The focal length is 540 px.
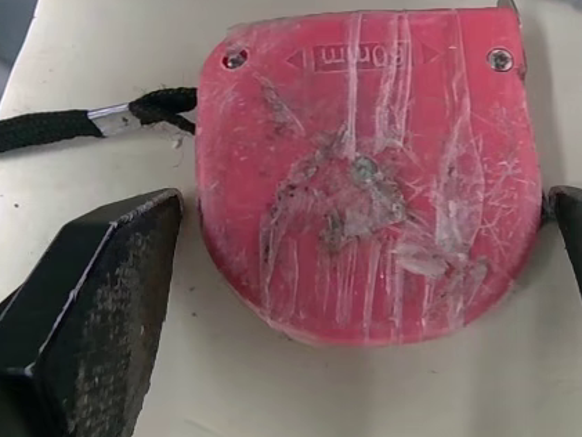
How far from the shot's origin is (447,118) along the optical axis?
9.0cm

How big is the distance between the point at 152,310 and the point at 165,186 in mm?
26

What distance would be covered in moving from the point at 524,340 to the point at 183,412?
60 millimetres

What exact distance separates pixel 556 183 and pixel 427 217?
0.03m

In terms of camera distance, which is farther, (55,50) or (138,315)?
(55,50)

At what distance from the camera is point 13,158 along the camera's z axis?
105mm

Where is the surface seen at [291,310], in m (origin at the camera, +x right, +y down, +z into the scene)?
(0.000, 0.014, 0.086)

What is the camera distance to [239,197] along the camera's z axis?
90 millimetres

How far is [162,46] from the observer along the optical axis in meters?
0.11

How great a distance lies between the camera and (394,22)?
93 mm

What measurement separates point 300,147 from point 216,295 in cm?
3.1

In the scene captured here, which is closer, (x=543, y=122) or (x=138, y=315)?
(x=138, y=315)

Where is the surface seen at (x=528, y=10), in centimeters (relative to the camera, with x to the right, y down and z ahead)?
(4.9, -4.3, 10.6)

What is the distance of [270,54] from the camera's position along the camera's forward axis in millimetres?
94

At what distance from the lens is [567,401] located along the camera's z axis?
0.09 meters

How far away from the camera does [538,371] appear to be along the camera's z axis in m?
0.09

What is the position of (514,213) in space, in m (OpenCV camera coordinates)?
(0.036, -0.001, 0.087)

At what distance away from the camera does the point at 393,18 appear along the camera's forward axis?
93 millimetres

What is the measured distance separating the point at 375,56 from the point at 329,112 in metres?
0.01
